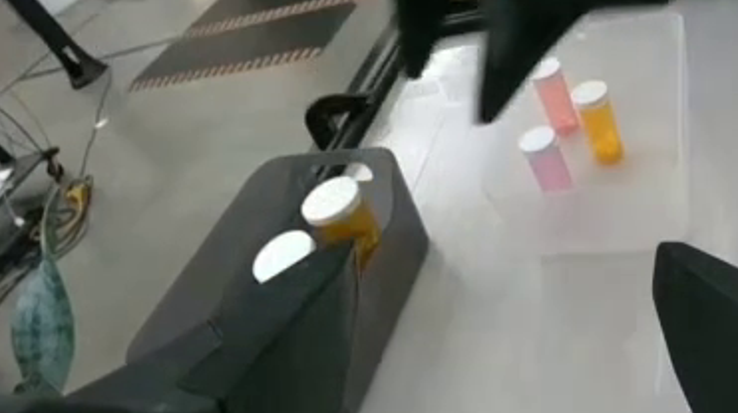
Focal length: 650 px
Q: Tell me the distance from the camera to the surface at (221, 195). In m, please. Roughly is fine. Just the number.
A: 2.47
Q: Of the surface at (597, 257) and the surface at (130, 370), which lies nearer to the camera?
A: surface at (130, 370)
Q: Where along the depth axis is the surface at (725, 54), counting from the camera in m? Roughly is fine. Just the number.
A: 0.49
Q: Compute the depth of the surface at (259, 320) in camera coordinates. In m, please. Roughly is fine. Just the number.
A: 0.08
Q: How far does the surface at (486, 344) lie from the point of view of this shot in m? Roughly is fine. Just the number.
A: 0.41
